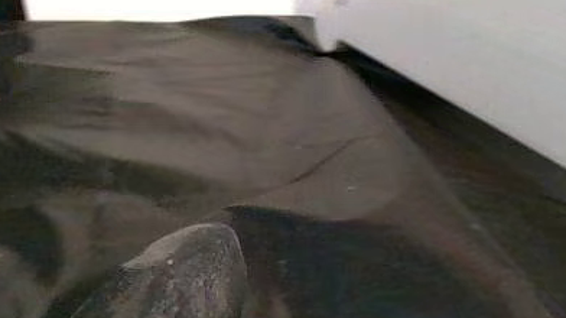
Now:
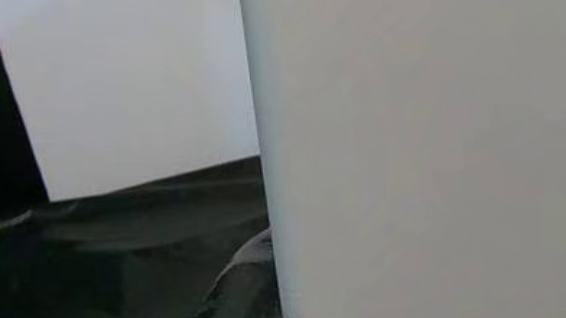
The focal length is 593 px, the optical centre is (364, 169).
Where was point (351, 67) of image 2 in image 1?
out of view
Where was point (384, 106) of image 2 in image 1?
out of view
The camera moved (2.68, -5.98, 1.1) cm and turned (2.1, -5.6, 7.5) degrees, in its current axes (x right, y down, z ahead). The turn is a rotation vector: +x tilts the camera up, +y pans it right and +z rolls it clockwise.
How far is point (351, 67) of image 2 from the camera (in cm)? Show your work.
Match in image 1: out of view, so can't triangulate
Estimated depth ≈ 5.9 cm
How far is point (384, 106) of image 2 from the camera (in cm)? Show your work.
Match in image 1: out of view, so can't triangulate
Estimated depth ≈ 6.0 cm
